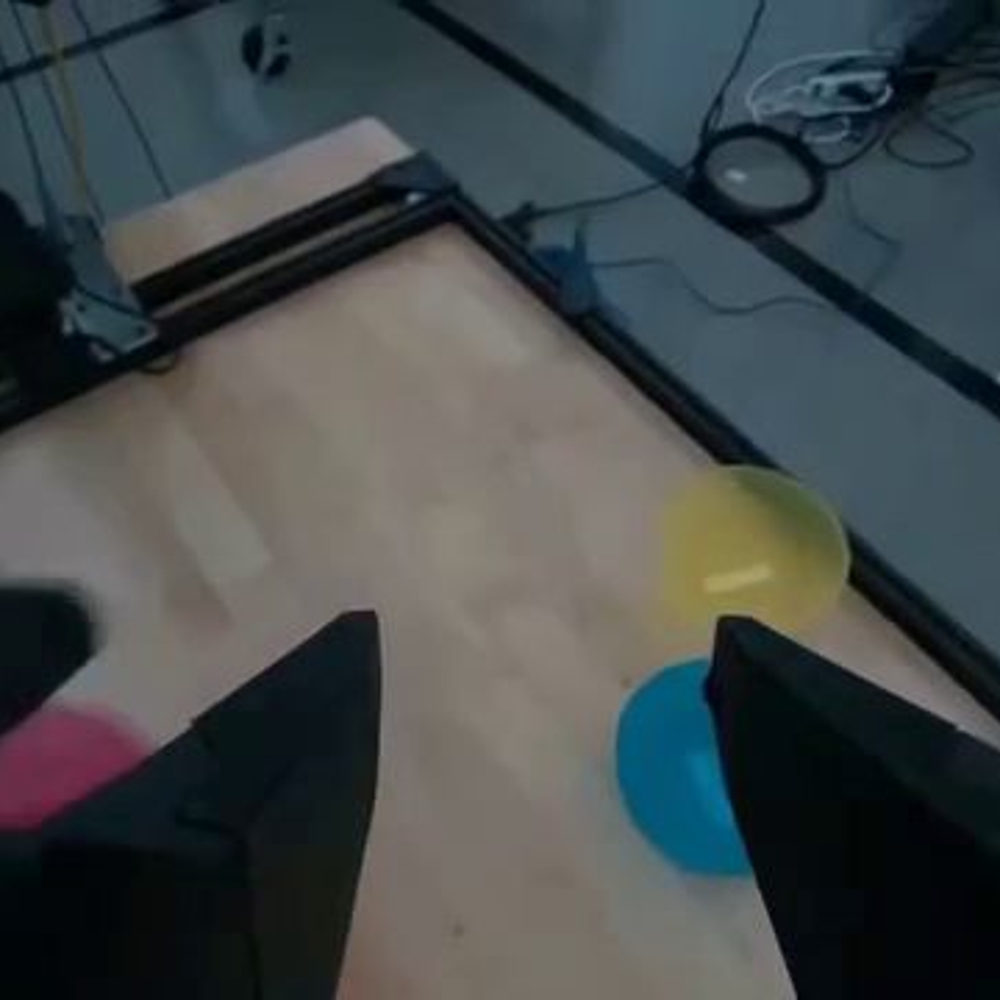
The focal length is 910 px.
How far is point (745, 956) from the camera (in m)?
0.462
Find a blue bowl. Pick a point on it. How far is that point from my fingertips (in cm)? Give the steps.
Where the fingertips would meet: pixel (534, 656), depth ≈ 10.9 cm
Blue bowl: pixel (668, 751), depth ≈ 52.5 cm
Ahead = object depth − fingertip depth = 52.5 − 10.9 = 41.6 cm
Right of the fingertips ≈ 11.8 cm
Down from the fingertips ≈ 12.6 cm
Straight-line distance = √(ahead² + right² + down²) = √(41.6² + 11.8² + 12.6²) = 45.0 cm
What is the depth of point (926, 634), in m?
0.550
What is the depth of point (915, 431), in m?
1.566
